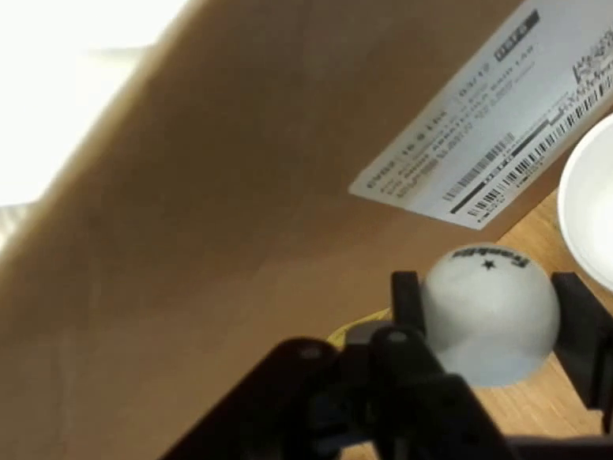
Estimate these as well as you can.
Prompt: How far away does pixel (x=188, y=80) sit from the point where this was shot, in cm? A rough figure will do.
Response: 10 centimetres

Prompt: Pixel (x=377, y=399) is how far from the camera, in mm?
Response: 115 millimetres

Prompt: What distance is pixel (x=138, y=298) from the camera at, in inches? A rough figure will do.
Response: 5 inches

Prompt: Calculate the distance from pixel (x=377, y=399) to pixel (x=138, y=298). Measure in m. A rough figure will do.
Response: 0.06 metres

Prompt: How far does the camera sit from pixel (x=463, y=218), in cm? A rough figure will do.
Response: 25 centimetres

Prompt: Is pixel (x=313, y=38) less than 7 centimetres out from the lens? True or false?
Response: False

